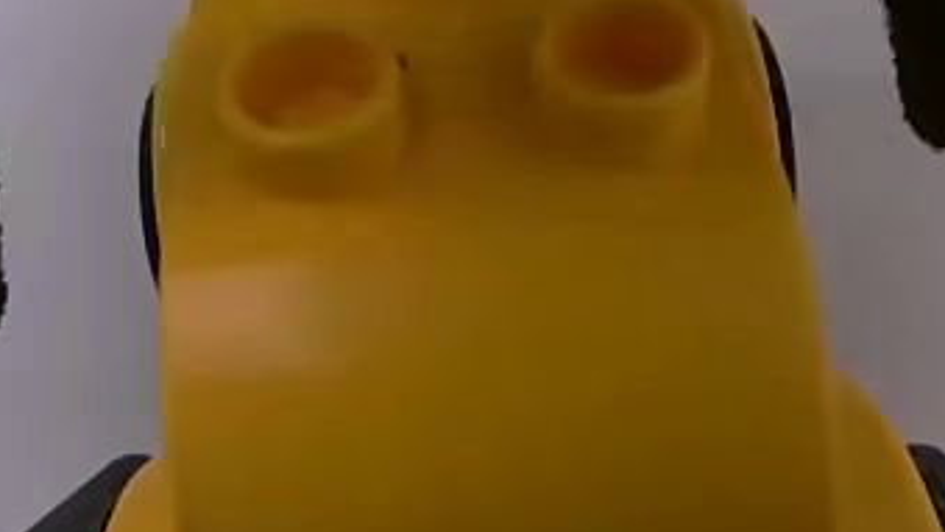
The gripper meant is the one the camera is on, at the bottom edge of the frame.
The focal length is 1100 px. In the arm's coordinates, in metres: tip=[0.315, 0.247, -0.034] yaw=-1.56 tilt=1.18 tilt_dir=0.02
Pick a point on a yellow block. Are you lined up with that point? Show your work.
Yellow block: at (494, 410)
Spot straight below the gripper: (535, 516)
Gap right in the image ≈ 0.000 m
Gap up in the image ≈ -0.012 m (measured parallel to the ground, though from here the point appears above the landing spot)
Image right, in the arm's axes = (cos(yaw), sin(yaw)) = (cos(-1.56), sin(-1.56)) = (0.011, -1.000)
Image up, in the arm's axes = (-sin(yaw), cos(yaw)) = (1.000, 0.011)
Move = gap right × image right + gap up × image up = 0.000 × (0.011, -1.000) + (-0.012) × (1.000, 0.011) = (-0.012, 0.000) m
New position = tip + move = (0.315, 0.247) + (-0.012, 0.000) = (0.303, 0.247) m
Length of the move = √((-0.012)² + 0.000²) = 0.012 m
Lined up (within 0.02 m)? 0.012 < 0.02, so yes
